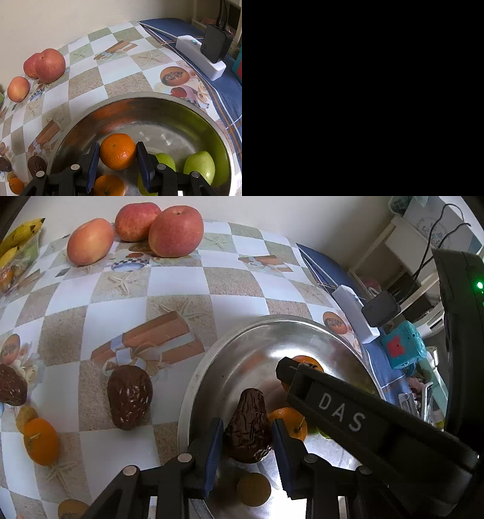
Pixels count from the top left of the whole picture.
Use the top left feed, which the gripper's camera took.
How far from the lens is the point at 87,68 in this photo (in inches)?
9.14

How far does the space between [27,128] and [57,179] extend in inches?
7.73

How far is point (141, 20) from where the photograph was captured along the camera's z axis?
34.6 cm

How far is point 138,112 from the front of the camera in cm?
14.7

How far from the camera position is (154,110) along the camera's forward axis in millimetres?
142

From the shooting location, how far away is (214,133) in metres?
0.10

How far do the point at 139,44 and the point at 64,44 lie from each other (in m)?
0.25

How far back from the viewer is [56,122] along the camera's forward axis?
0.17 metres

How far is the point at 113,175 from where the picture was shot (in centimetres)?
10.8

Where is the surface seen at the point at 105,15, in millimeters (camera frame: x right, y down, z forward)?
(-43, -266, 303)

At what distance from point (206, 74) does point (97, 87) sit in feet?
0.67

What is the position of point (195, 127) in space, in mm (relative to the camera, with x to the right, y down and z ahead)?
(92, 32, 120)

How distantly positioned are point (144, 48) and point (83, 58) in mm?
146

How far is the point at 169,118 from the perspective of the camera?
0.451 feet

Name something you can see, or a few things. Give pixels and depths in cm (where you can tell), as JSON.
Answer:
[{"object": "black adapter", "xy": [211, 46]}, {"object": "orange", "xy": [118, 152], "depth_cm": 10.0}]

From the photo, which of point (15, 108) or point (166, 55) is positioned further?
point (15, 108)

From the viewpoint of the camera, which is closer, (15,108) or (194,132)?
(194,132)

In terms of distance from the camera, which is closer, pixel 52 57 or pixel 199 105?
pixel 199 105
